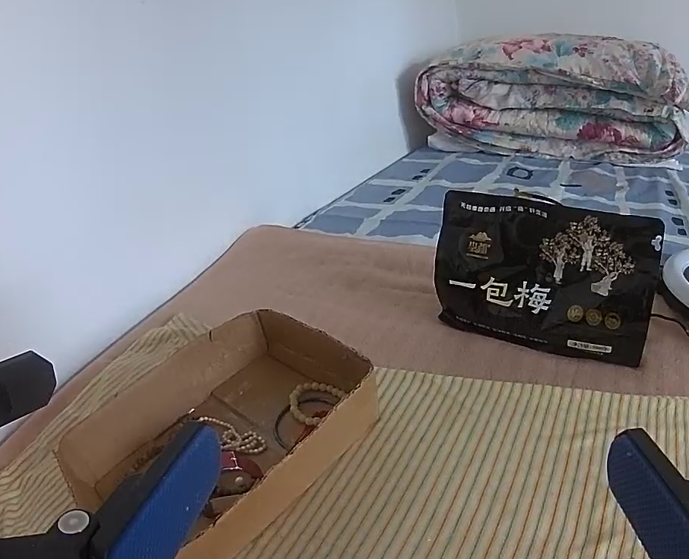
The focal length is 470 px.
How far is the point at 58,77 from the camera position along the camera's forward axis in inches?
18.02

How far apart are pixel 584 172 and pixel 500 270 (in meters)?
0.682

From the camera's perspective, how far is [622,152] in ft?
3.244

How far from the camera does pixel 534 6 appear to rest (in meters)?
1.294

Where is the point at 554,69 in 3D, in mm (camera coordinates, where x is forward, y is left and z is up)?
(956, -484, 510)

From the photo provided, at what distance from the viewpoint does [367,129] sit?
3.571 feet

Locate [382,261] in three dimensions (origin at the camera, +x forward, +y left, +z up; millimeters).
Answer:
(668, -54, 25)

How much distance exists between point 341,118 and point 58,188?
65.0cm

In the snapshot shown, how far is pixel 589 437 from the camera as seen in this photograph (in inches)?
13.27

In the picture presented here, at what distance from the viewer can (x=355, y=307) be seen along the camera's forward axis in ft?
1.895

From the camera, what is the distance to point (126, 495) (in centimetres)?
8.0

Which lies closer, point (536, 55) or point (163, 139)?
point (163, 139)

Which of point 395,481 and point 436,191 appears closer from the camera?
point 395,481

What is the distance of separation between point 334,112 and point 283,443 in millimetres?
759

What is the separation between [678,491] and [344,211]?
87.6 centimetres

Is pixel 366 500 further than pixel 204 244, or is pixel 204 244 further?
pixel 204 244

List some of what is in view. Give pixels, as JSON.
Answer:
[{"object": "box", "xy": [322, 422]}]

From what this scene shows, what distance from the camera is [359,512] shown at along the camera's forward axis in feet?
1.059
